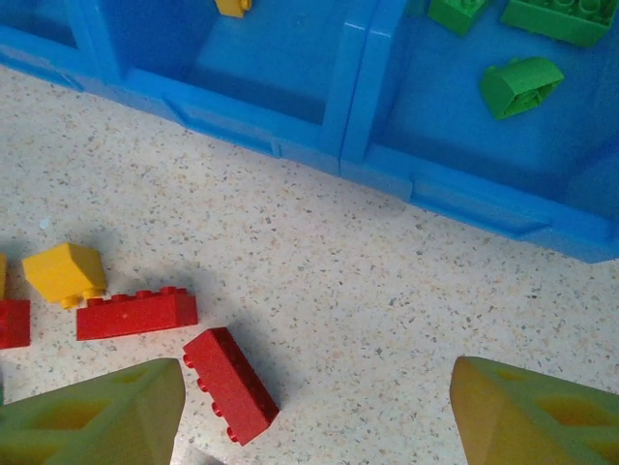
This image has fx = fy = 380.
Query: Would shoving the yellow-orange lego at 68,273 leftward bring it closer to the middle of the picture?
1) yes
2) no
Result: 2
Query: Moving your eyes downward from the top of the picture, which do you hit first: the dark green lego at 515,87 or the yellow-orange lego at 68,273?
1) the yellow-orange lego
2) the dark green lego
Result: 2
Query: Knock the dark green lego at 515,87 into the yellow-orange lego at 68,273: which way does the yellow-orange lego at 68,273 go on camera, right or left?
1) left
2) right
Result: 1
Query: If a printer prints this photo starting from its bottom edge, which of the yellow-orange lego at 68,273 or the dark green lego at 515,87 gets printed first?
1) the yellow-orange lego
2) the dark green lego
Result: 1
